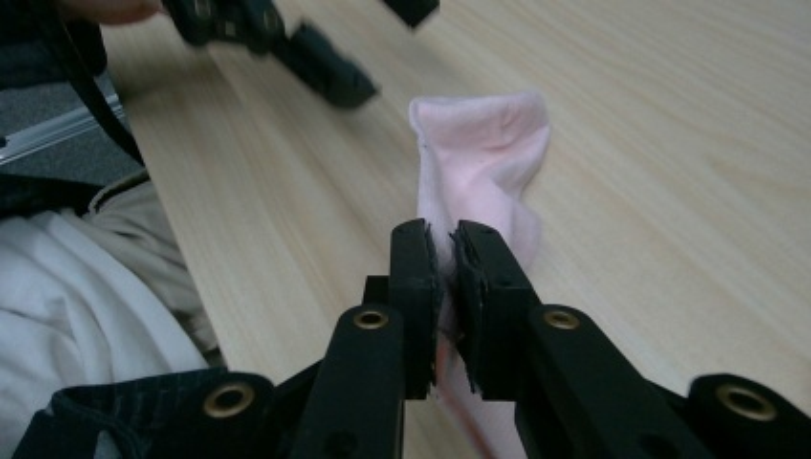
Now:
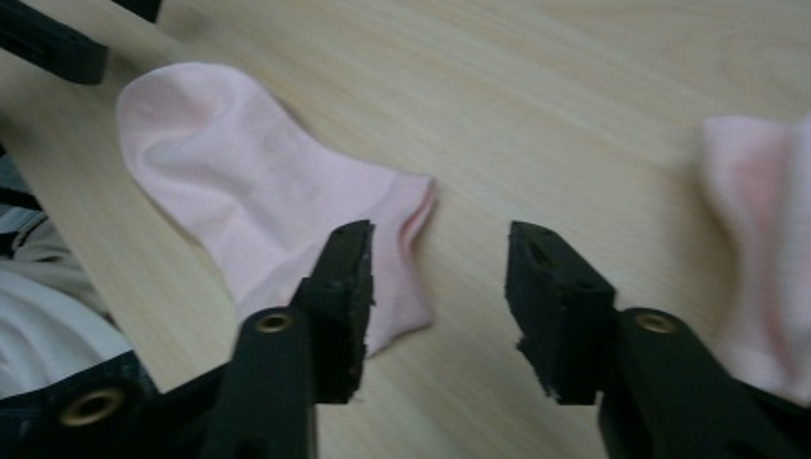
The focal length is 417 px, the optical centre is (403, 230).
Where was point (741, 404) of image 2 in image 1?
on the gripper
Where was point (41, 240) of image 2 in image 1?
[122, 210]
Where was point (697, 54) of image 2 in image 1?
out of view
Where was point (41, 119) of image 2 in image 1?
[170, 99]
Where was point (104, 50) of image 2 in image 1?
moved
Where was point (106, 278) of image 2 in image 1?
[214, 292]
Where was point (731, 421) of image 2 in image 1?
on the gripper
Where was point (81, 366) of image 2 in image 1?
[148, 366]
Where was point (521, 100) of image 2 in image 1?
[672, 246]
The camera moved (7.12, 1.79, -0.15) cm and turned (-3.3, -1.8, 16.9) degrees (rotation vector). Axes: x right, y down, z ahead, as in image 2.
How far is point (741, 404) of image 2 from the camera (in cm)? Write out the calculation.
In image 1: it moves with the camera, so can't triangulate
Depth: about 5.2 cm
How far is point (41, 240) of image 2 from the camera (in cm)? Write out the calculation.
In image 1: (122, 210)
Lens distortion: small
Without the rotation = (122, 210) rotated by (3.3, 1.8, -16.9) degrees = (144, 266)
Parallax in x = 144 - 41 = 103 px
Pixels from centre = 144 - 403 = -259 px
Depth = (focal length * move right - pixels from centre * move ahead) / parallax = (417 * 7.12 - (-259) * (-0.15)) / 103 = (2969.04 - 38.85) / 103 = 2930.19 / 103 = 28.4 cm
